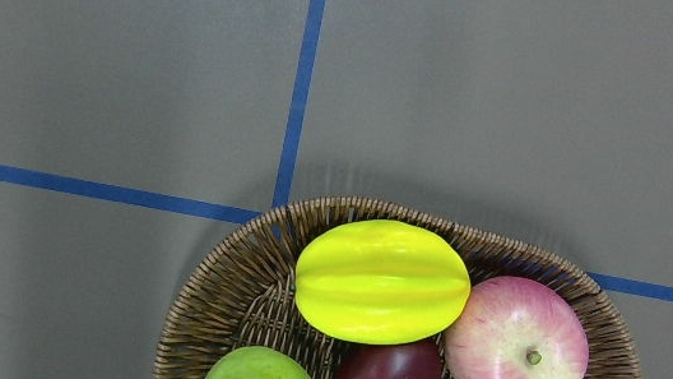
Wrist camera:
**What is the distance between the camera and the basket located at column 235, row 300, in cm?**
38.2 cm.

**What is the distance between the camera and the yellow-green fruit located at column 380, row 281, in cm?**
32.6 cm.

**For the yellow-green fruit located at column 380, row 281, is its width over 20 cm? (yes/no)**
No.

